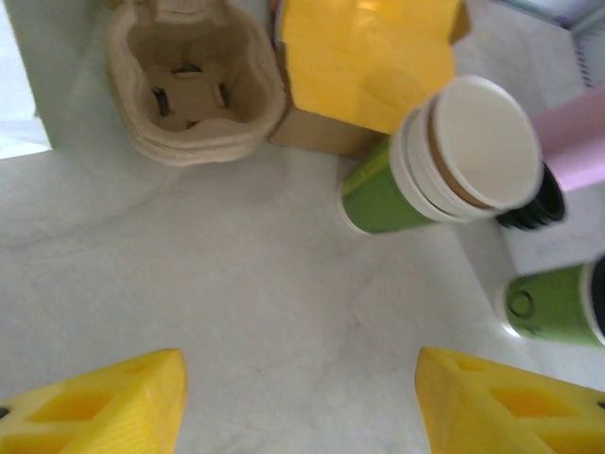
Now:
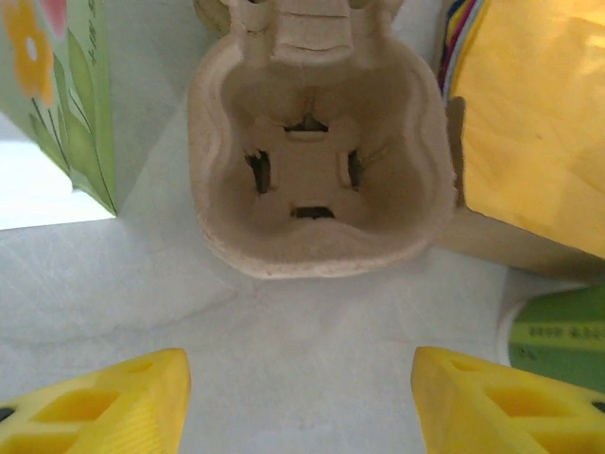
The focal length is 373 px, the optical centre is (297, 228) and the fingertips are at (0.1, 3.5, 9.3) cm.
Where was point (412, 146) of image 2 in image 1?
[255, 70]
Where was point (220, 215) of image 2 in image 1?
[146, 118]
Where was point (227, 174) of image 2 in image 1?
[143, 97]
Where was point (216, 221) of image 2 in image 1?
[144, 121]
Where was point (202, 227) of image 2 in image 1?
[135, 126]
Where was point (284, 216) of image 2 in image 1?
[183, 127]
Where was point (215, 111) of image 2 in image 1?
[126, 55]
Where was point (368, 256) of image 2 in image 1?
[240, 133]
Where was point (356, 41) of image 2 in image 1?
[210, 6]
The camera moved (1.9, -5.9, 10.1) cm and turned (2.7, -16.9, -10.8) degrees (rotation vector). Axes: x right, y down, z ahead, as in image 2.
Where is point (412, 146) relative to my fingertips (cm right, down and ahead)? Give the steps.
Same point in image 1: (255, 70)
Lens distortion: small
Without the rotation = (255, 70) rotated by (-2.7, 16.9, 10.8) degrees = (394, 93)
Disparity in y = 93 - 146 = -53 px
Pixels from centre = 93 - 228 = -135 px
Depth = (focal length * move down - pixels from centre * move ahead) / disparity = (373 * (-5.9) - (-135) * 10.1) / (-53) = (-2200.7 - (-1363.5)) / (-53) = -837.2 / (-53) = 15.8 cm
Right of the camera = (x - centre x) * depth / focal length = (412 - 297) * 15.8 / 373 = 4.9 cm
Down from the camera = (y - centre y) * depth / focal length = (146 - 228) * 15.8 / 373 = -3.5 cm
From the fingertips = (right, down, depth) - fingertips = (4.9, -3.5, 15.8) - (0.1, 3.5, 9.3) = (4.8, -7.0, 6.5) cm
Would closing now pinch that exact spot? no
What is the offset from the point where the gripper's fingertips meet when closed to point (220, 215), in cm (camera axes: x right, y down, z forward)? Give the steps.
Same point in image 1: (146, 118)
Lens distortion: small
Without the rotation = (146, 118) rotated by (-2.7, 16.9, 10.8) degrees = (283, 129)
Disparity in y = 129 - 215 = -86 px
Pixels from centre = 129 - 228 = -99 px
Depth = (focal length * move down - pixels from centre * move ahead) / disparity = (373 * (-5.9) - (-99) * 10.1) / (-86) = (-2200.7 - (-999.9)) / (-86) = -1200.8 / (-86) = 14.0 cm
Right of the camera = (x - centre x) * depth / focal length = (220 - 297) * 14.0 / 373 = -2.9 cm
Down from the camera = (y - centre y) * depth / focal length = (215 - 228) * 14.0 / 373 = -0.5 cm
From the fingertips = (right, down, depth) - fingertips = (-2.9, -0.5, 14.0) - (0.1, 3.5, 9.3) = (-3.0, -4.0, 4.7) cm
Would closing now pinch that exact spot? no
